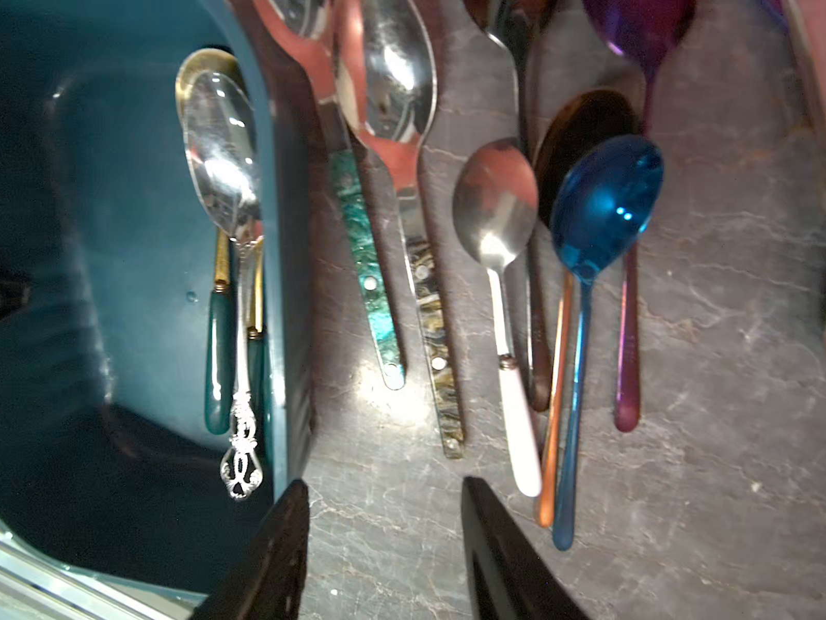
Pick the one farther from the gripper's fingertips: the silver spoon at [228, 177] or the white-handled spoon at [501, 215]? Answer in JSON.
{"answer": "silver spoon"}
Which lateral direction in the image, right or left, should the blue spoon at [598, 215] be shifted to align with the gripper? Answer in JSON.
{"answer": "left"}
